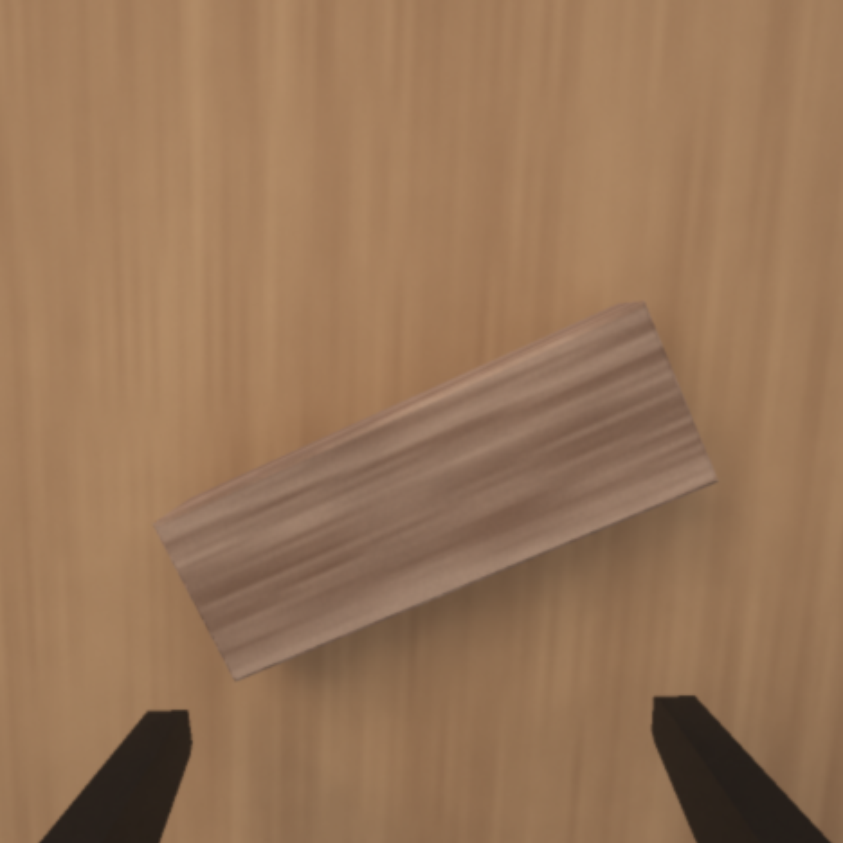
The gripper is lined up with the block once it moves 0 centimetres to the right and 4 centimetres up.
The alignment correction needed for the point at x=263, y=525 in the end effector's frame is 3 centimetres to the left and 4 centimetres up.
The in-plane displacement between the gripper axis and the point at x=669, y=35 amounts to 5 centimetres to the right and 12 centimetres up.
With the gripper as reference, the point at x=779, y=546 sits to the right.
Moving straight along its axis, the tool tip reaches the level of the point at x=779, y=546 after 2 centimetres.
